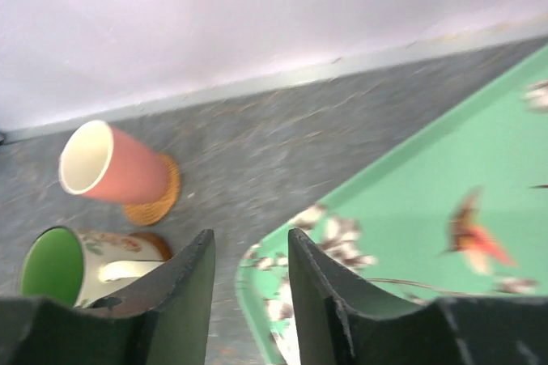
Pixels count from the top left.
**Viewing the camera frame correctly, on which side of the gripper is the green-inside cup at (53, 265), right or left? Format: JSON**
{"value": "left"}

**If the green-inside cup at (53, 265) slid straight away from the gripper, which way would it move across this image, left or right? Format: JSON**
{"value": "left"}

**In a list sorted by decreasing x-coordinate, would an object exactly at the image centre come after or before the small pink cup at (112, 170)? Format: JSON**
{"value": "before"}

